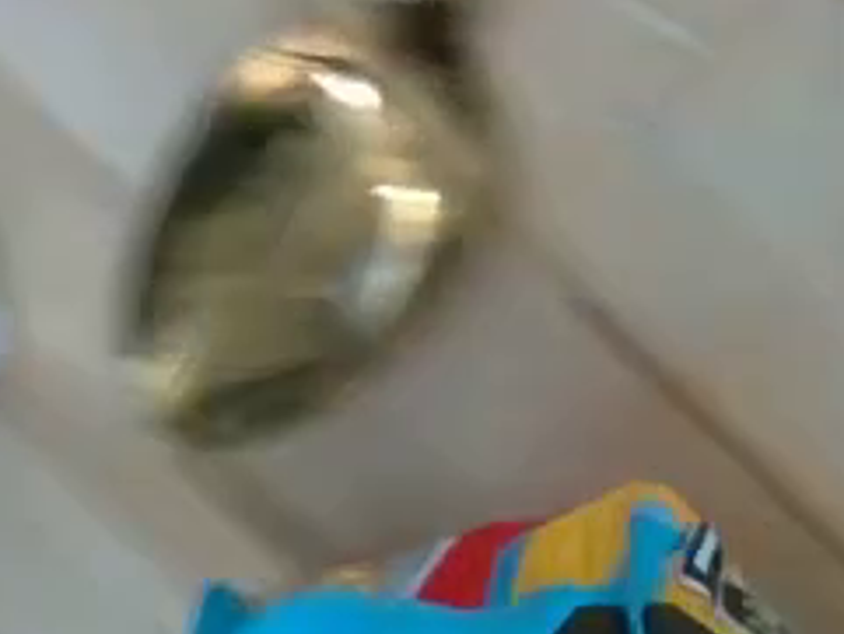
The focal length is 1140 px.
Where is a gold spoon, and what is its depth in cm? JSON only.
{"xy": [341, 169], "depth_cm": 13.7}
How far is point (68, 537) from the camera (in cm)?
23.0
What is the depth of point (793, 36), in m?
0.12
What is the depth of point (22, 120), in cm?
17.9
